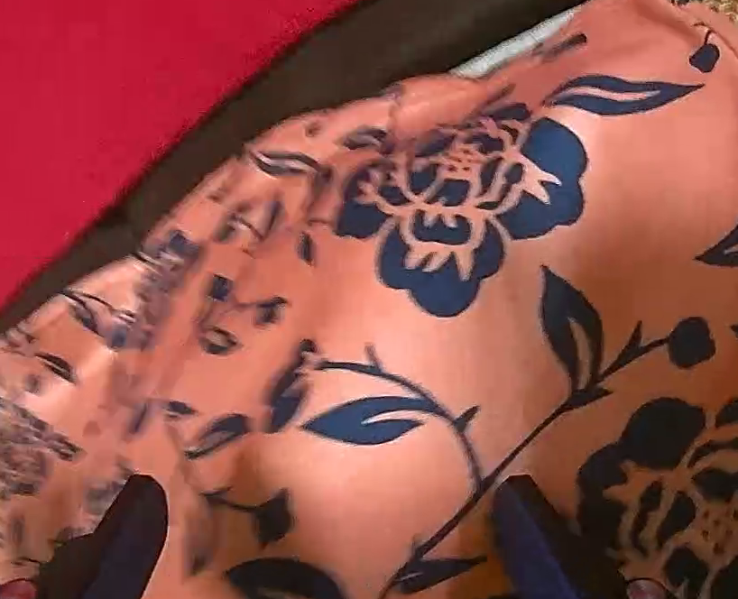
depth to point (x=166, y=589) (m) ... 0.120
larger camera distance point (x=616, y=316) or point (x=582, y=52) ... point (x=582, y=52)
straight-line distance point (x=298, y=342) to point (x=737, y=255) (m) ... 0.112
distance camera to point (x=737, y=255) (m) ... 0.102
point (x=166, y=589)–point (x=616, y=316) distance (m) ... 0.124
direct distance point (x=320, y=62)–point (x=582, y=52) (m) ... 0.172
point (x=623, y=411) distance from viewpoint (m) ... 0.101
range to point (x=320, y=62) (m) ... 0.291
